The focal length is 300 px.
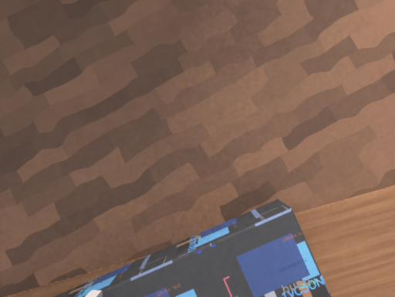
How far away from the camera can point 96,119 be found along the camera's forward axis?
6.21 inches

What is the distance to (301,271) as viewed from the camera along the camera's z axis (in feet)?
0.412

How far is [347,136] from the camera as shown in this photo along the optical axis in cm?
15.3

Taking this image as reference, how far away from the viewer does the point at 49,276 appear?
6.19 inches

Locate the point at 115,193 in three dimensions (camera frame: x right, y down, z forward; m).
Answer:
(-0.043, 0.024, 0.157)

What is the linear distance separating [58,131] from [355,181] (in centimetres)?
15.6

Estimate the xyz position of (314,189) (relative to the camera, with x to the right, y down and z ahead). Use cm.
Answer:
(6.0, 2.1, 15.3)

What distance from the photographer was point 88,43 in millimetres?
159

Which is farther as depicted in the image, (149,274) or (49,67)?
(49,67)

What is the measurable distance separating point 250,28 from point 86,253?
14.5cm

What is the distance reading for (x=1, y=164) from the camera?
15.9 centimetres

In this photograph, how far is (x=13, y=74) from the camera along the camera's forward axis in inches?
6.28

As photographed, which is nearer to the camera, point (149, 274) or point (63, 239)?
point (149, 274)

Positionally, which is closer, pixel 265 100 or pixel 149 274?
pixel 149 274

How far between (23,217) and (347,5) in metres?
0.201

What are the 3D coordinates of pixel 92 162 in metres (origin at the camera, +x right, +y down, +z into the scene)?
(-0.055, 0.007, 0.157)

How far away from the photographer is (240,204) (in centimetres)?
15.5

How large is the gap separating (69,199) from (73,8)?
101 millimetres

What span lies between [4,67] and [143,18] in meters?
0.079

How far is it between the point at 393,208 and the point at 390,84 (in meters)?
0.063

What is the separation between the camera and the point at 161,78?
15.7 centimetres
